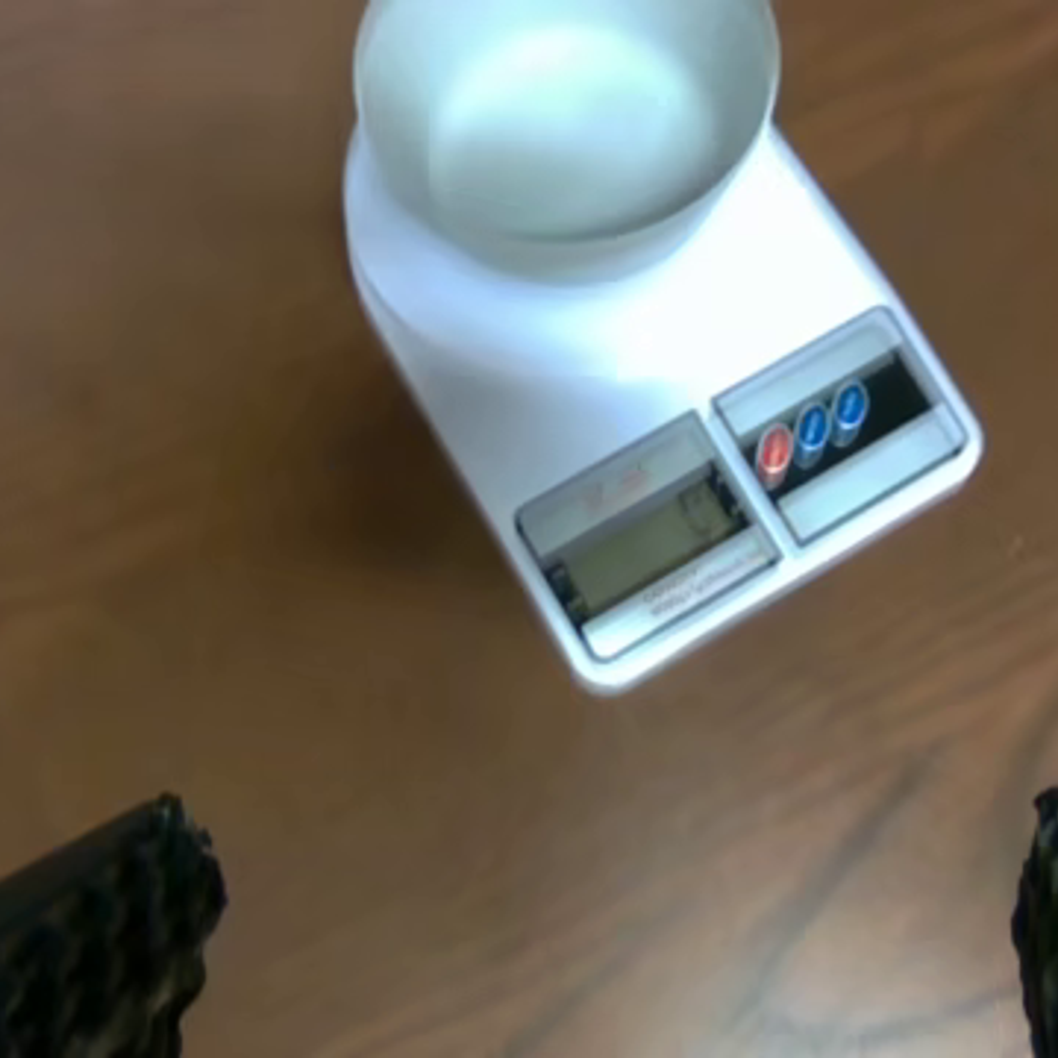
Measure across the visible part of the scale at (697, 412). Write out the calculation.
Physical span: about 15.2 cm
Edge pixels: (442, 442), (830, 209)
Span in pixels = sqrt((830 - 442)^2 + (442 - 209)^2) = 453 px
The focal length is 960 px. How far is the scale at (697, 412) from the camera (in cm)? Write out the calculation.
Depth = focal length * physical span / span in pixels = 960 * 15.2 / 453 = 32.2 cm
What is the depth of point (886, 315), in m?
0.315
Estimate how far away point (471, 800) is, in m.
0.299
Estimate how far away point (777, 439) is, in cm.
30.7
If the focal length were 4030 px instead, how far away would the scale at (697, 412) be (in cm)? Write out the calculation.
Depth = focal length * physical span / span in pixels = 4030 * 15.2 / 453 = 135.2 cm
